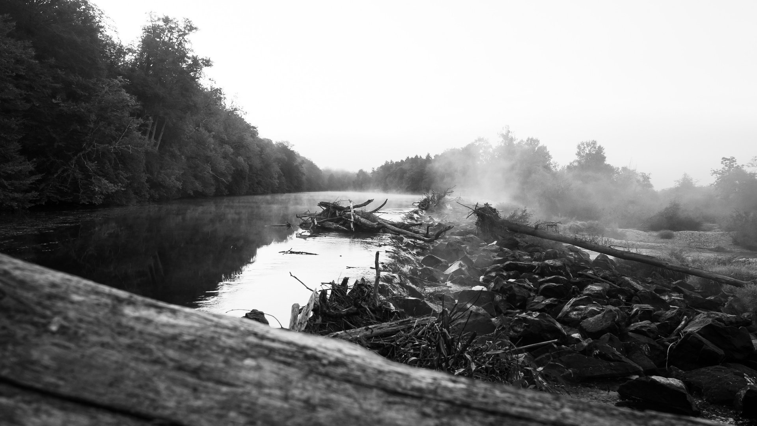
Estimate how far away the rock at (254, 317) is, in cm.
494.9
